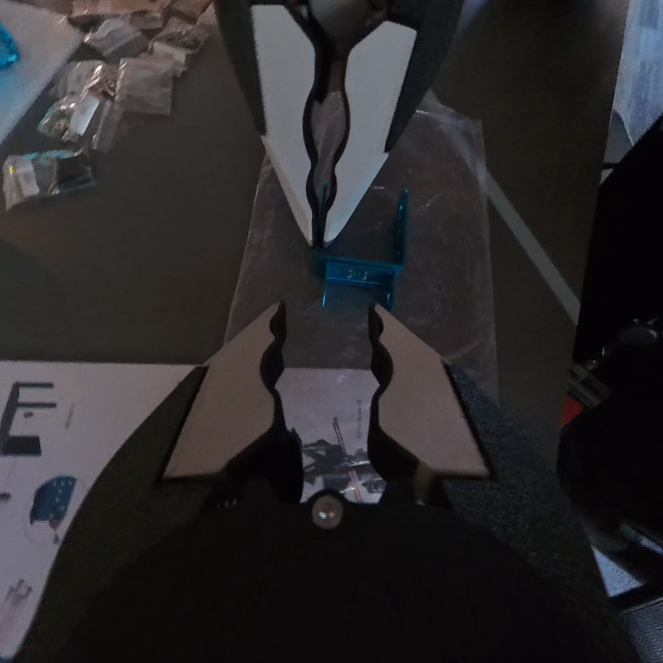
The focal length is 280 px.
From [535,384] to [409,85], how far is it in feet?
0.591

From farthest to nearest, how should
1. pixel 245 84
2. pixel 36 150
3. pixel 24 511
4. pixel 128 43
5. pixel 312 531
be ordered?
pixel 128 43, pixel 36 150, pixel 24 511, pixel 245 84, pixel 312 531

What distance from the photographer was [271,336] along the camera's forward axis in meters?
0.105

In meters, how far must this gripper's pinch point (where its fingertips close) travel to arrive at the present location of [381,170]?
0.136

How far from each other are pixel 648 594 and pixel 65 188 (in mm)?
596

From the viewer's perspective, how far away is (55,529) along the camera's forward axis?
5.81 inches

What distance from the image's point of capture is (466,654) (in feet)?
0.121

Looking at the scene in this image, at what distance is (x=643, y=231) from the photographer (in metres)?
0.209

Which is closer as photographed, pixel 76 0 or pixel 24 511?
pixel 24 511

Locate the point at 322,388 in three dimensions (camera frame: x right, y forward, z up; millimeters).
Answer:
(-6, 174, -35)

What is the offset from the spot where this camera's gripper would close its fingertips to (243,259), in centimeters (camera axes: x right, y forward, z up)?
(-6.2, 4.2, 3.6)

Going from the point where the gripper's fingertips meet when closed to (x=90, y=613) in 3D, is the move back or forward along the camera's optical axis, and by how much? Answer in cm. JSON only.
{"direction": "back", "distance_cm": 11.2}

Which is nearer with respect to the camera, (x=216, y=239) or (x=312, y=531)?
(x=312, y=531)

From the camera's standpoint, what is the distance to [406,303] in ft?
0.627

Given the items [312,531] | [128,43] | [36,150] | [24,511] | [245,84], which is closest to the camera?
[312,531]

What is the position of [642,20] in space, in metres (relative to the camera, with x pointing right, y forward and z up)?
(1.641, 1.467, 1.641)

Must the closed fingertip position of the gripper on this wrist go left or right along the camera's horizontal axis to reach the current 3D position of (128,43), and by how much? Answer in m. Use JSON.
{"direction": "left", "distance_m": 0.174}

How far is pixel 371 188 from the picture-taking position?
0.214 meters

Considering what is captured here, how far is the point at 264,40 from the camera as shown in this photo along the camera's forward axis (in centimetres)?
10.9

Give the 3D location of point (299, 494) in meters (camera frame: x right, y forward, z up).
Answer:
(-0.018, 0.157, -0.092)

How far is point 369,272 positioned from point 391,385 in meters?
0.104

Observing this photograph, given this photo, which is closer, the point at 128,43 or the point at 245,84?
the point at 245,84

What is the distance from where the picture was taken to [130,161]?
212mm

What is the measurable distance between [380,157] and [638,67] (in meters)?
2.281

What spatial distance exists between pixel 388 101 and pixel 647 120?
2.040 meters

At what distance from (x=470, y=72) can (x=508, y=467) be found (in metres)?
0.337

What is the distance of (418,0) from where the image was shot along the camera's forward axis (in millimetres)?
100
